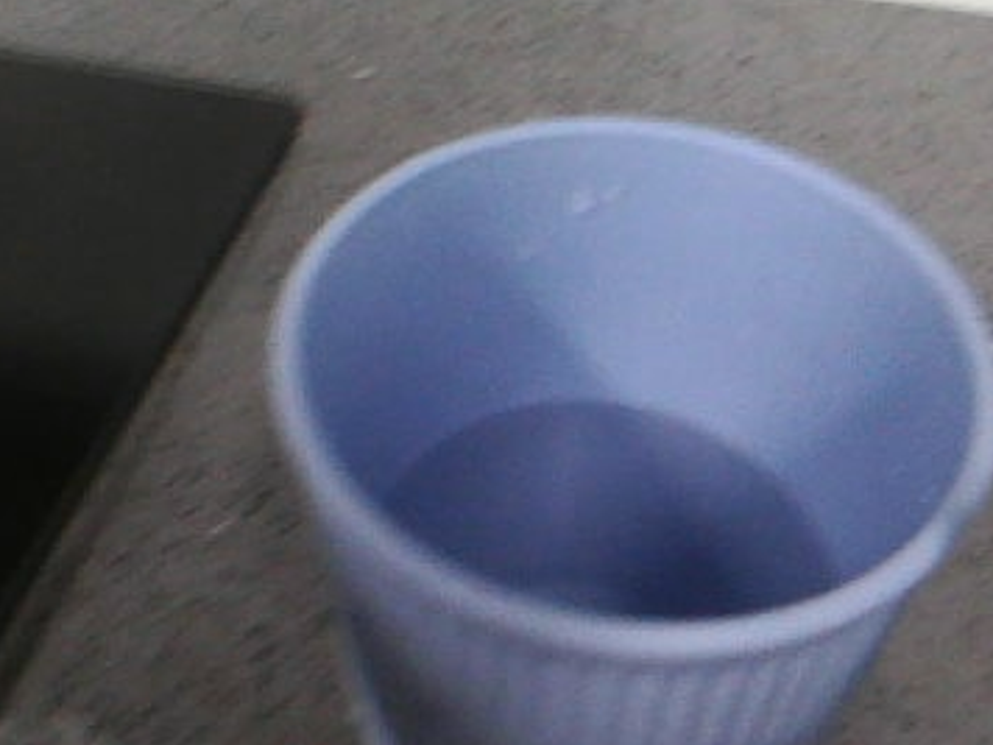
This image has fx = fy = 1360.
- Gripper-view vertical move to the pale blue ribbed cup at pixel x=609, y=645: Down
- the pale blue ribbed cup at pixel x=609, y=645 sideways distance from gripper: Right: 0.008 meters
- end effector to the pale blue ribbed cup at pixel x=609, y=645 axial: 0.012 meters
